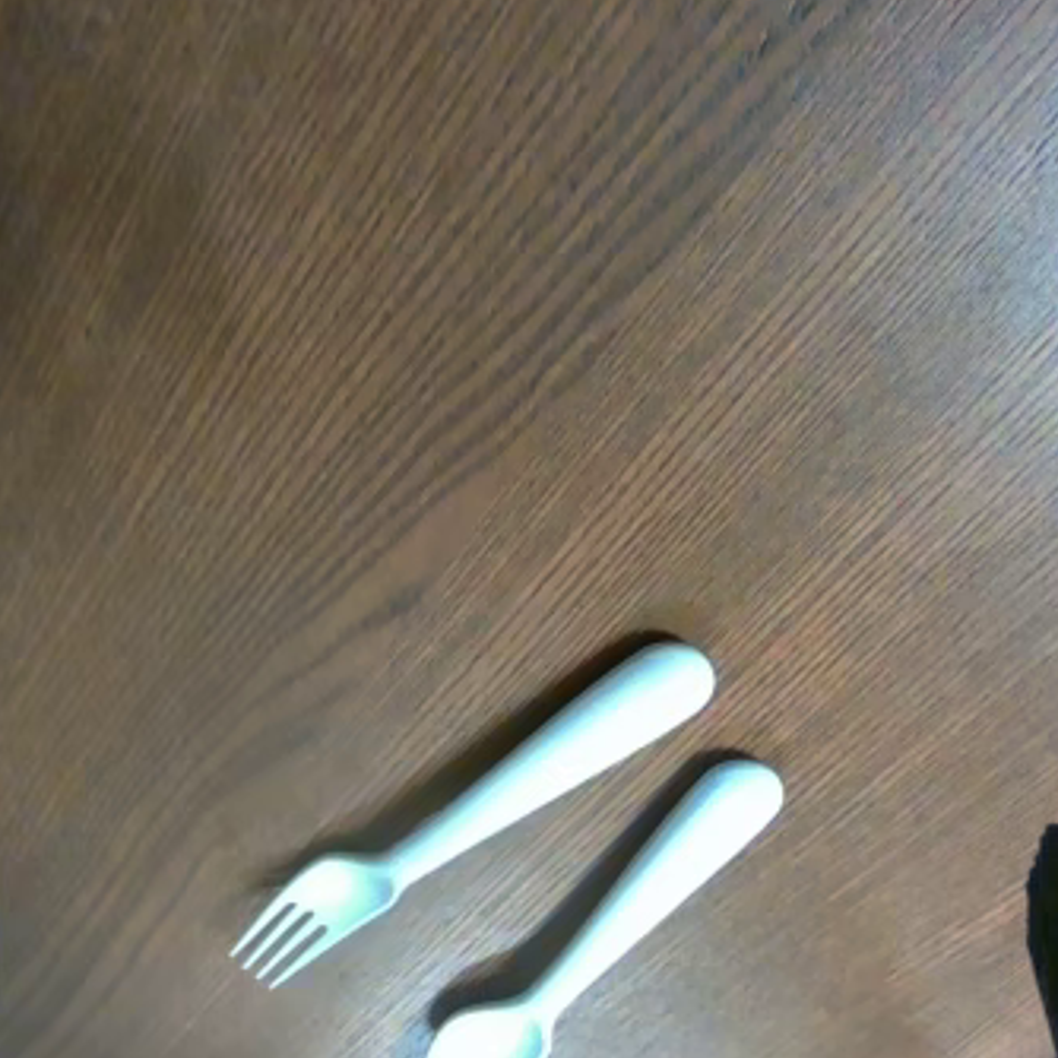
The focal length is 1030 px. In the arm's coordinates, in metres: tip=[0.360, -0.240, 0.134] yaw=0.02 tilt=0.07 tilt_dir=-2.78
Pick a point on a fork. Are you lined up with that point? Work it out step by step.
Fork: at (650, 695)
Where the gripper would land: (526, 393)
Offset right in the image ≈ 0.031 m
Offset up in the image ≈ -0.073 m
Image right, in the arm's axes = (cos(yaw), sin(yaw)) = (cos(0.02), sin(0.02)) = (1.000, 0.020)
Image up, in the arm's axes = (-sin(yaw), cos(yaw)) = (-0.020, 1.000)
Move = offset right · image right + offset up · image up = 0.031 · (1.000, 0.020) + (-0.073) · (-0.020, 1.000) = (0.032, -0.072) m
New position = tip + move = (0.360, -0.240) + (0.032, -0.072) = (0.392, -0.312) m
Length of the move = √(0.032² + (-0.072)²) = 0.079 m
Lined up (within 0.02 m)? 0.079 ≥ 0.02, so no
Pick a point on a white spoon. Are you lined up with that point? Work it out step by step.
White spoon: at (502, 1043)
Where the gripper would land: (526, 393)
Offset right in the image ≈ -0.003 m
Offset up in the image ≈ -0.203 m
Image right, in the arm's axes = (cos(yaw), sin(yaw)) = (cos(0.02), sin(0.02)) = (1.000, 0.020)
Image up, in the arm's axes = (-sin(yaw), cos(yaw)) = (-0.020, 1.000)
Move = offset right · image right + offset up · image up = -0.003 · (1.000, 0.020) + (-0.203) · (-0.020, 1.000) = (0.001, -0.203) m
New position = tip + move = (0.360, -0.240) + (0.001, -0.203) = (0.361, -0.443) m
Length of the move = √(0.001² + (-0.203)²) = 0.203 m
Lined up (within 0.02 m)? 0.203 ≥ 0.02, so no
